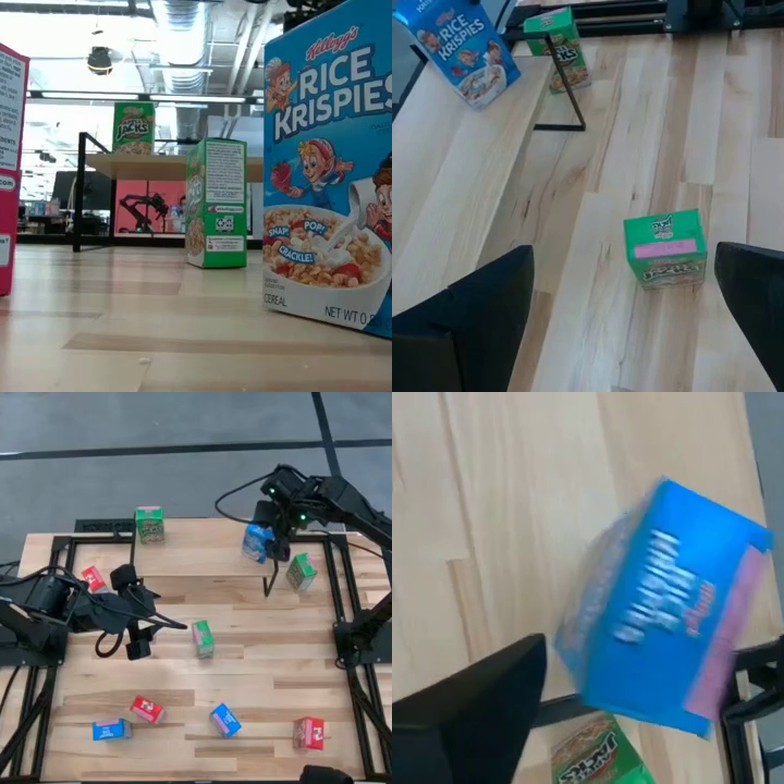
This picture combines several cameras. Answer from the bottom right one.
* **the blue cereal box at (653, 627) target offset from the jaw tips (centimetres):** left: 0.4, up: 1.2, back: 0.7
